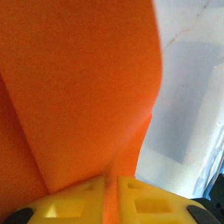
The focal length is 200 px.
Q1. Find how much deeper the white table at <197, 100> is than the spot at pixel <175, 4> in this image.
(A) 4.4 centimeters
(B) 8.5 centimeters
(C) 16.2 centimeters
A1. (B)

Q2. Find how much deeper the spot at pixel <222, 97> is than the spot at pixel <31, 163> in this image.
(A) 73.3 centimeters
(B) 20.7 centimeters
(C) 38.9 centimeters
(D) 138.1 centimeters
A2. (B)

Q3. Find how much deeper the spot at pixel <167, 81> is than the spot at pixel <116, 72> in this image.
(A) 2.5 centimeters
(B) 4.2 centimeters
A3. (B)

